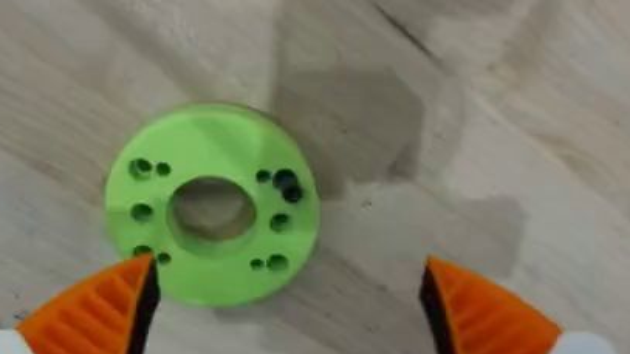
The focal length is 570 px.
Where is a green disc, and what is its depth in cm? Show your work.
Position in the image: (215, 142)
Endpoints: (140, 131), (288, 278)
Apparent size = sqrt((288 - 140)**2 + (278 - 131)**2) = 209 px
Actual size ~ 8.7 cm
Distance = focal length * actual size / apparent size = 570 * 8.7 / 209 = 23.7 cm
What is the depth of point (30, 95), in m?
0.230
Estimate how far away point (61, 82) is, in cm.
22.8
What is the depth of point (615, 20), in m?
0.220
